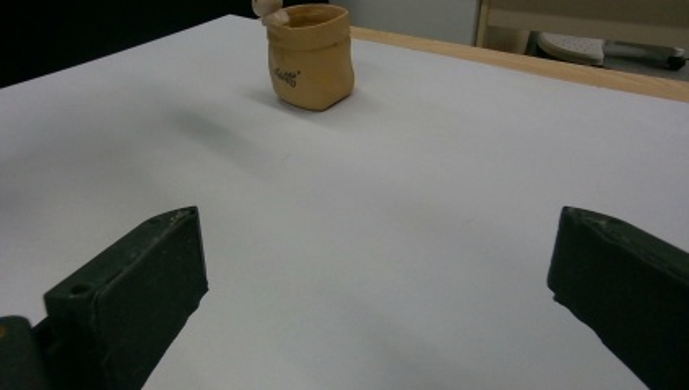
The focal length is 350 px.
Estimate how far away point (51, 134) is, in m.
0.35
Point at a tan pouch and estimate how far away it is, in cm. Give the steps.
Pixel: (309, 44)
Endpoints: (268, 61), (349, 54)
Span in pixels = √((349 - 268)² + (61 - 54)²) = 81 px
Actual span ≈ 7.4 cm
Distance from the camera = focal length × actual span / span in pixels = 350 × 7.4 / 81 = 32.0 cm
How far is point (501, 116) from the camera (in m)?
0.30
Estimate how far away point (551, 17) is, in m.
1.21
